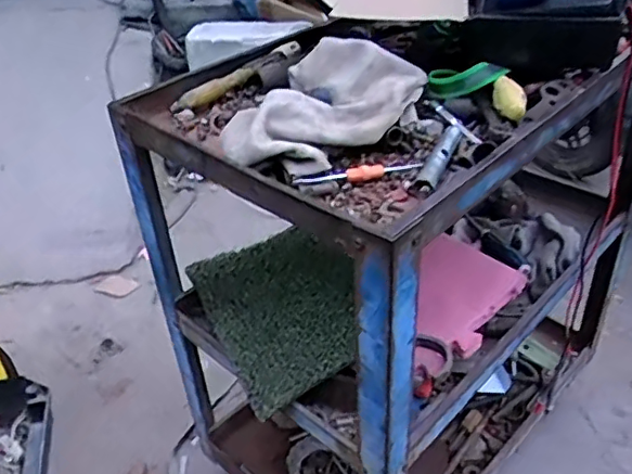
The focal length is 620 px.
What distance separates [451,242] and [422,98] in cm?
27.4

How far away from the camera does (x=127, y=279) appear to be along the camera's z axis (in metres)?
1.529

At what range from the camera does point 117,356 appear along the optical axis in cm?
133.1

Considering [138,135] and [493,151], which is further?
[138,135]

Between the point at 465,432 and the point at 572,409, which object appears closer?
the point at 465,432

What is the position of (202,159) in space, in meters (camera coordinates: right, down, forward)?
(-0.109, -0.074, 0.596)

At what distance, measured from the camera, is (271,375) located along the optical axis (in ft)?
2.380

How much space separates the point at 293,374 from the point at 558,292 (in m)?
0.406

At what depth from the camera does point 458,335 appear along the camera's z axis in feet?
2.531

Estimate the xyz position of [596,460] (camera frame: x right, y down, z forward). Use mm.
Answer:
(492, 392, 1090)

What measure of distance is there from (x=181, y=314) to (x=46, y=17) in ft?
5.088

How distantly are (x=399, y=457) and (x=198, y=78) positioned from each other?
46.2cm

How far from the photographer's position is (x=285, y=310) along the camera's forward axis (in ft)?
2.658

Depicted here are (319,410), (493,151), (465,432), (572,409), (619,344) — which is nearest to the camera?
(493,151)

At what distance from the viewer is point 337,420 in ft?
2.387

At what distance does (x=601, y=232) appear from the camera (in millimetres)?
936

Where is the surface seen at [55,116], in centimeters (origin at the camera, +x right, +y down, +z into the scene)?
(-81.7, -37.8, 195.8)

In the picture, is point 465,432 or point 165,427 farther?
point 165,427

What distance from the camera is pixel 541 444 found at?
1.101 metres

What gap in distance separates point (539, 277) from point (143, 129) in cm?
57.0

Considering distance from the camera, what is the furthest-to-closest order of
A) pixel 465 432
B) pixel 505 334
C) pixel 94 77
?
pixel 94 77
pixel 465 432
pixel 505 334

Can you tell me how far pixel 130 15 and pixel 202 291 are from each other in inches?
59.26

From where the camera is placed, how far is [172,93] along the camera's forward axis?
0.703m
